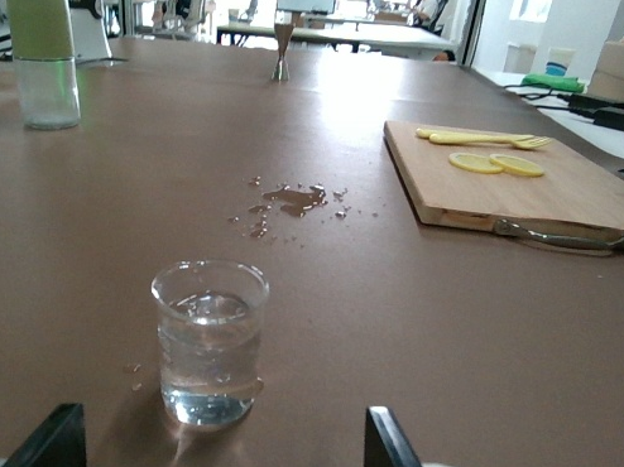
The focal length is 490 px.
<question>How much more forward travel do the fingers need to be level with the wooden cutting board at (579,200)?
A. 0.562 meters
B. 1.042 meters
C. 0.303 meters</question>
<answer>C</answer>
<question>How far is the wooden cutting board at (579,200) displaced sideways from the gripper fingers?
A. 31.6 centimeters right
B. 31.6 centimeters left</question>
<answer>A</answer>
